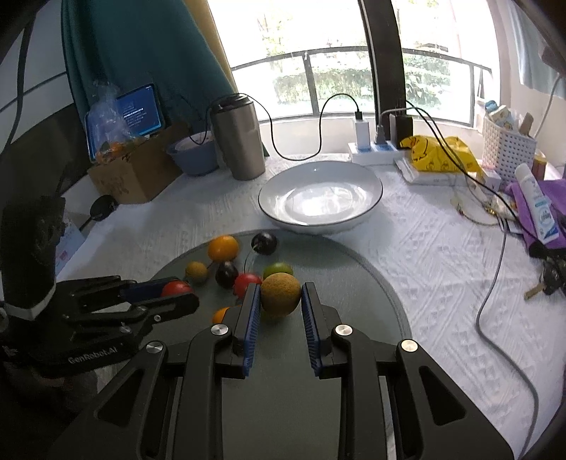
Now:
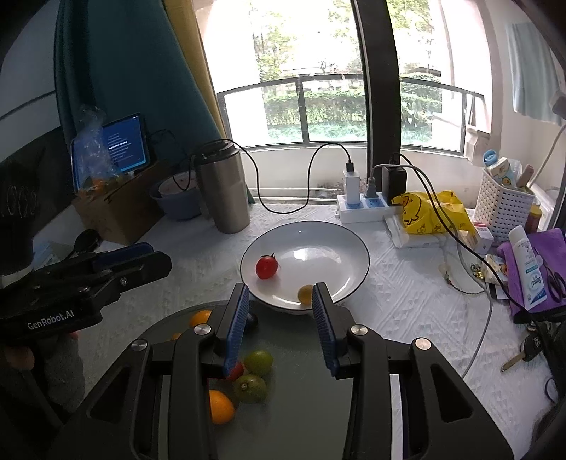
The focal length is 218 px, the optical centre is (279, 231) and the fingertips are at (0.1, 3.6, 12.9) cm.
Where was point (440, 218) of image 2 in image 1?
[447, 154]
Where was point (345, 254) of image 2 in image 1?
[358, 185]
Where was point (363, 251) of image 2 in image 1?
[375, 181]
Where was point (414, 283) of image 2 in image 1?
[428, 212]
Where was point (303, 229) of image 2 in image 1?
[317, 167]
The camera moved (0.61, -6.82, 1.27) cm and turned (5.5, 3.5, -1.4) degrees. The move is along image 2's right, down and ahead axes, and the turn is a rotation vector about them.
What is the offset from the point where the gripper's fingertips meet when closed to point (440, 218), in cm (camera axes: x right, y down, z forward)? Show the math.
Match in image 1: (447, 154)
Lens distortion: too large to triangulate
Depth ≈ 24.9 cm
Right of the camera ≈ 22.9 cm
Down from the camera ≈ -1.9 cm
From the fingertips = (right, down, depth) - fingertips = (22.9, -1.9, 24.9) - (0.1, 3.6, 12.9) = (22.8, -5.5, 12.0) cm
Would the fingertips close on that exact spot? no
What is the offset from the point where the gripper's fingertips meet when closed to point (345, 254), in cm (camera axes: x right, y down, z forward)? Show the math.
Match in image 1: (358, 185)
Lens distortion: too large to triangulate
Depth ≈ 31.4 cm
Right of the camera ≈ 9.7 cm
Down from the camera ≈ 3.4 cm
From the fingertips = (right, down, depth) - fingertips = (9.7, 3.4, 31.4) - (0.1, 3.6, 12.9) = (9.6, -0.2, 18.5) cm
Would the fingertips close on that exact spot? no
